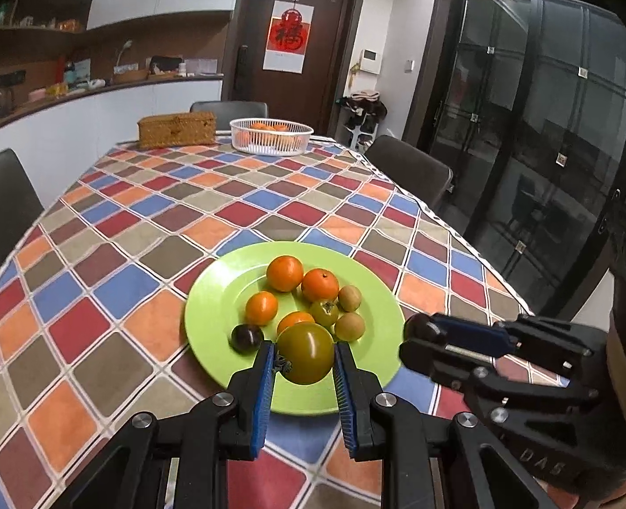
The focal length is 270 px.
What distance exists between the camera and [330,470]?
15.4 cm

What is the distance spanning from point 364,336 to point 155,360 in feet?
0.664

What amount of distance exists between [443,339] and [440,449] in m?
0.082

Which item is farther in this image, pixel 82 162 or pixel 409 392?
pixel 82 162

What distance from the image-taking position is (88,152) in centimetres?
122.0

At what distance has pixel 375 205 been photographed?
56.3 centimetres

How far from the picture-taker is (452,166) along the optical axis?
61.69 inches

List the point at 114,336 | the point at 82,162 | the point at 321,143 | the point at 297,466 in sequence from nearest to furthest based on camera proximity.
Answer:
1. the point at 297,466
2. the point at 114,336
3. the point at 321,143
4. the point at 82,162

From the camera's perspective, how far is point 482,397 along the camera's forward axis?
0.090 metres

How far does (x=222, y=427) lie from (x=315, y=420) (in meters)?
0.148

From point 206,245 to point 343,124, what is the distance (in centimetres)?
210.9

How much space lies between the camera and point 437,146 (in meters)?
1.665

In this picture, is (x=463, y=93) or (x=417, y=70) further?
(x=417, y=70)

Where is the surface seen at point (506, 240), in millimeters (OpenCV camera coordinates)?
(1020, -98, 1178)

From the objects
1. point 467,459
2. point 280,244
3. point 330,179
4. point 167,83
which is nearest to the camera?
point 467,459

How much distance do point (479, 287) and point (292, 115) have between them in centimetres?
224.1

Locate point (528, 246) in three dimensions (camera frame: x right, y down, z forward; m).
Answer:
(1.074, -0.070, 1.048)

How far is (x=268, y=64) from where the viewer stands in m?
1.836

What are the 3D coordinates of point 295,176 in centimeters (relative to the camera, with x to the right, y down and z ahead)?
(-4.1, -18.4, 62.3)

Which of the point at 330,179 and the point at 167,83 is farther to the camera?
the point at 167,83

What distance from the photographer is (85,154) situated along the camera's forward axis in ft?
3.886

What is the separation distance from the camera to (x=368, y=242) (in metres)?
0.432

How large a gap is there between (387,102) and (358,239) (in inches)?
77.97
